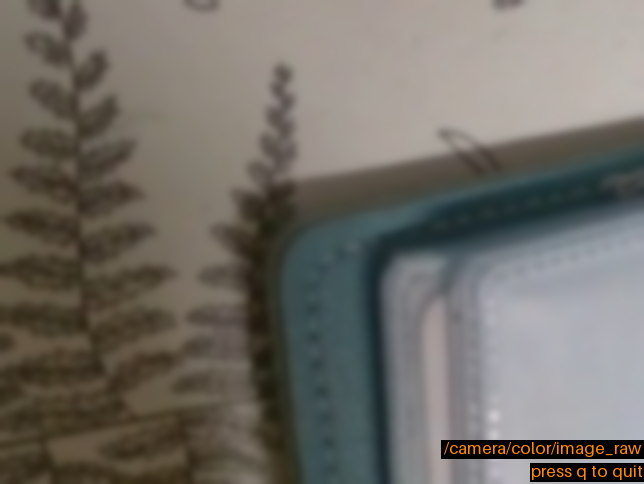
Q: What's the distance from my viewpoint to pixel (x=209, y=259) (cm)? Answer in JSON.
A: {"result_cm": 9.4}
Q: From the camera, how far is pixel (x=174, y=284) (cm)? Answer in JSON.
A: {"result_cm": 9.3}
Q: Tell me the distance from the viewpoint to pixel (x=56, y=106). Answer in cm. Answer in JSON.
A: {"result_cm": 8.4}
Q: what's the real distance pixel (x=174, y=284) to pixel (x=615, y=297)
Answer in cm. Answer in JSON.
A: {"result_cm": 4.7}
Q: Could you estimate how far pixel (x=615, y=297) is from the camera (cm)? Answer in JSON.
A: {"result_cm": 10.5}
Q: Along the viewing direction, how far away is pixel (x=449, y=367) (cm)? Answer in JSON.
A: {"result_cm": 9.9}
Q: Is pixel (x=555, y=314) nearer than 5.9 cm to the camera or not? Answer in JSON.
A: {"result": false}
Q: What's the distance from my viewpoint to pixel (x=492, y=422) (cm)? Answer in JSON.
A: {"result_cm": 10.2}
